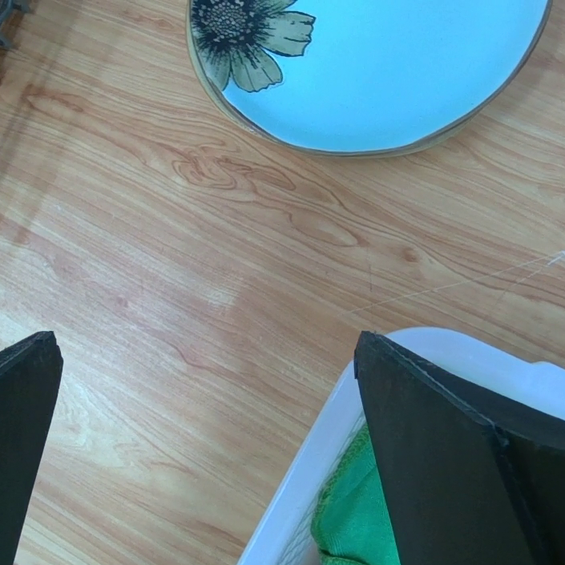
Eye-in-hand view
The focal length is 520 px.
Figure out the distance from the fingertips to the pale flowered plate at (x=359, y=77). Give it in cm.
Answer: 22.1 centimetres
